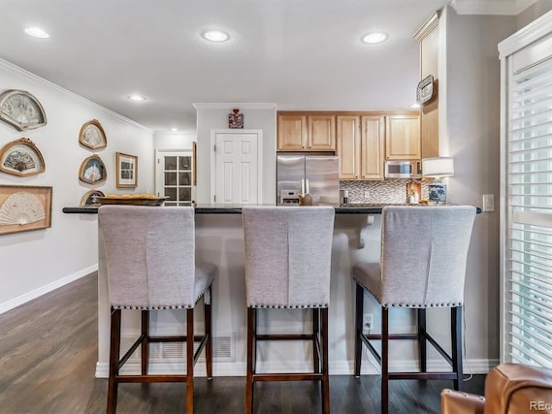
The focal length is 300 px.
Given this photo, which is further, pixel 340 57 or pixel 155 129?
pixel 155 129

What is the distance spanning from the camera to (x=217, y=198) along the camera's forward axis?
4.41 m

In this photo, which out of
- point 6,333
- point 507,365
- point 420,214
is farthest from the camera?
point 6,333

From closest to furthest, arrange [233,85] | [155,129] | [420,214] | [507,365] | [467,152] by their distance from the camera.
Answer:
[507,365] < [420,214] < [467,152] < [233,85] < [155,129]

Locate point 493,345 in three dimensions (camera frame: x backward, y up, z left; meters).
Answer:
(-1.95, -0.91, -1.43)

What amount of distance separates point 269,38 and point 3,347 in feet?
10.3

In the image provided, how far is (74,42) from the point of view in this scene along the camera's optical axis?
2521 millimetres

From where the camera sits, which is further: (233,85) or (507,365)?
(233,85)

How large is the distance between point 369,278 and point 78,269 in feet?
13.1

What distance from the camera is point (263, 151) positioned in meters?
4.35

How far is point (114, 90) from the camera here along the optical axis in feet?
12.3

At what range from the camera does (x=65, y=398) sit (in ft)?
5.69

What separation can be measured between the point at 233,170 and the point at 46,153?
85.9 inches

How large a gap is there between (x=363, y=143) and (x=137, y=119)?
383cm

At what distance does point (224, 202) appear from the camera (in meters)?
4.37

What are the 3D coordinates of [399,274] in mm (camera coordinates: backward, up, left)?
(-1435, -327, -593)

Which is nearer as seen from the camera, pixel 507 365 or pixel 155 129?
pixel 507 365

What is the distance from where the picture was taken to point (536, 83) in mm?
1595

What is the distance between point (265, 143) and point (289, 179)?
0.62m

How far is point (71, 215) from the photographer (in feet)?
12.6

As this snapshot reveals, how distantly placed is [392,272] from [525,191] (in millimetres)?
1063

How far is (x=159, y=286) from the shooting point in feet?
4.75

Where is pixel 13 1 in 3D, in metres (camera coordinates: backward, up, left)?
(-2.01, 1.35, 1.72)
